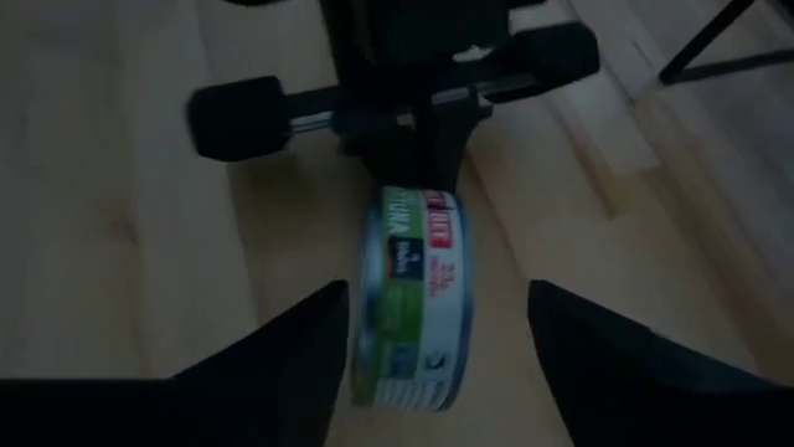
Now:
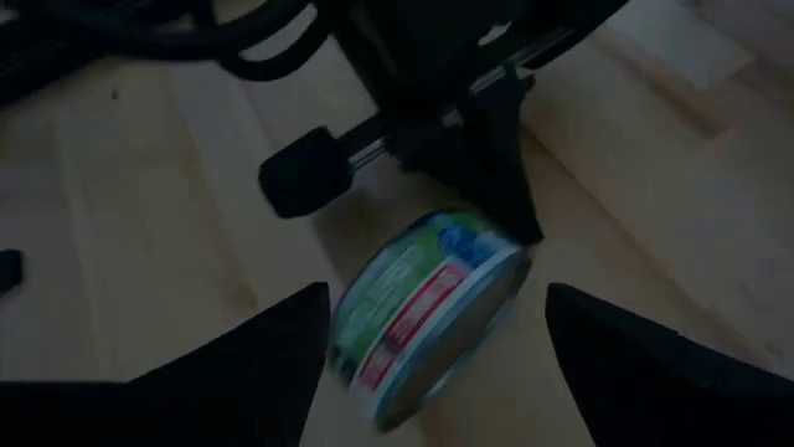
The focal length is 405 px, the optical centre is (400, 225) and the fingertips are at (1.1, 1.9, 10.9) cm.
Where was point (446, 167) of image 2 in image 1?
[386, 161]
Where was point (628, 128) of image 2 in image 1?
[551, 186]
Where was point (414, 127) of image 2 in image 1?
[367, 113]
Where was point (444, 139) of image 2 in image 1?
[391, 136]
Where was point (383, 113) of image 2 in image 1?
[342, 88]
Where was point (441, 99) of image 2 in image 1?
[401, 97]
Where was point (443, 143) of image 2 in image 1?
[389, 139]
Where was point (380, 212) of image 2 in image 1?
[304, 187]
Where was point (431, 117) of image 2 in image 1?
[387, 109]
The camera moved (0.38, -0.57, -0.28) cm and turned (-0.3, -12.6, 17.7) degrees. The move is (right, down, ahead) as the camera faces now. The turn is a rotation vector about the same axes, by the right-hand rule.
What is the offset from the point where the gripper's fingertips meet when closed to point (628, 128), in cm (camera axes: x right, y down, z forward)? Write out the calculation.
In image 1: (551, 186)
Lens distortion: small
Corrected for the turn = (551, 186) rotated by (0.3, 12.6, -17.7) degrees = (639, 116)
Disparity in y = 116 - 128 = -12 px
Pixels from centre = 116 - 225 = -109 px
Depth = (focal length * move down - pixels from centre * move ahead) / disparity = (405 * (-0.57) - (-109) * (-0.28)) / (-12) = (-230.85 - 30.52) / (-12) = -261.37 / (-12) = 21.8 cm
Right of the camera = (x - centre x) * depth / focal length = (628 - 400) * 21.8 / 405 = 12.3 cm
Down from the camera = (y - centre y) * depth / focal length = (128 - 225) * 21.8 / 405 = -5.2 cm
From the fingertips = (right, down, depth) - fingertips = (12.3, -5.2, 21.8) - (1.1, 1.9, 10.9) = (11.2, -7.1, 10.9) cm
Between the fingers? no
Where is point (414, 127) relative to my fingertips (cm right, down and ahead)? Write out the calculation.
In image 1: (367, 113)
Lens distortion: small
Corrected for the turn = (367, 113) rotated by (0.3, 12.6, -17.7) degrees = (422, 113)
Disparity in y = 113 - 127 = -14 px
Pixels from centre = 113 - 225 = -112 px
Depth = (focal length * move down - pixels from centre * move ahead) / disparity = (405 * (-0.57) - (-112) * (-0.28)) / (-14) = (-230.85 - 31.36) / (-14) = -262.21 / (-14) = 18.7 cm
Right of the camera = (x - centre x) * depth / focal length = (414 - 400) * 18.7 / 405 = 0.6 cm
Down from the camera = (y - centre y) * depth / focal length = (127 - 225) * 18.7 / 405 = -4.5 cm
From the fingertips = (right, down, depth) - fingertips = (0.6, -4.5, 18.7) - (1.1, 1.9, 10.9) = (-0.5, -6.4, 7.8) cm
Between the fingers? no
